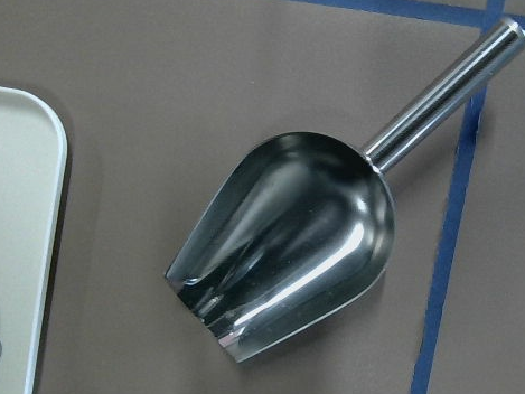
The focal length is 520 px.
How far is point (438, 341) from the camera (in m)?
0.30
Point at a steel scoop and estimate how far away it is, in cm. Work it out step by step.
Position in the image: (292, 241)
Endpoints: (199, 318), (522, 29)
Size in pixels = √((522 - 199)² + (318 - 29)²) = 433 px
Physical size ≈ 21.9 cm
Distance = focal length × physical size / size in pixels = 520 × 21.9 / 433 = 26.3 cm
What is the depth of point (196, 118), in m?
0.29
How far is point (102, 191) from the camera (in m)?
0.30
